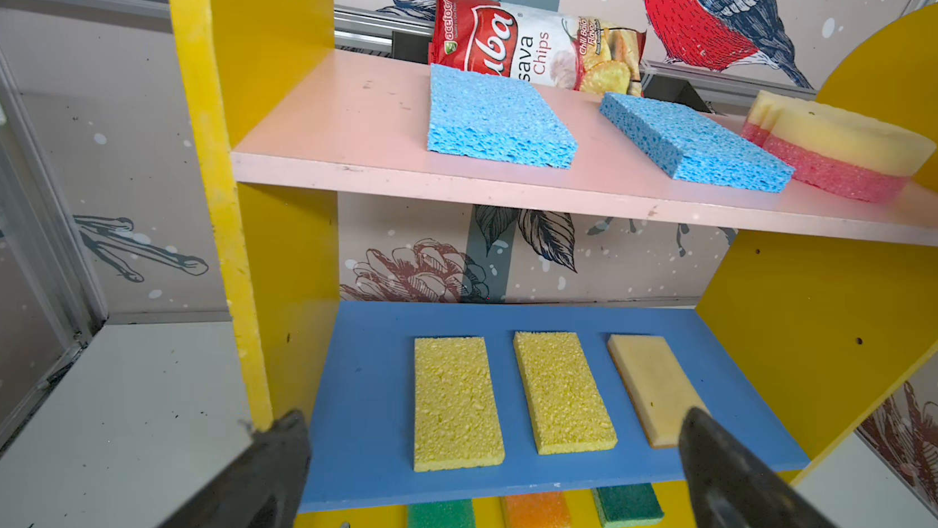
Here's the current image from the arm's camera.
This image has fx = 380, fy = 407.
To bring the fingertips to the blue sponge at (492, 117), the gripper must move 0 cm right, 4 cm up and 14 cm forward.
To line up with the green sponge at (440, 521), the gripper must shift left.
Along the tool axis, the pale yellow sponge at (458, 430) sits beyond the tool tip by 15 cm.
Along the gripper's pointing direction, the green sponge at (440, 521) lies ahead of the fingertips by 15 cm.
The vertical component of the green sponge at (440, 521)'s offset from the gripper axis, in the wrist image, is 35 cm down.
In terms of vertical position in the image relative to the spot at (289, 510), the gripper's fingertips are further up.
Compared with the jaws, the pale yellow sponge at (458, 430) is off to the left.
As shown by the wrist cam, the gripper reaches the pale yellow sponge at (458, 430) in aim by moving down.
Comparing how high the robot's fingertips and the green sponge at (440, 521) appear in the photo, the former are higher.
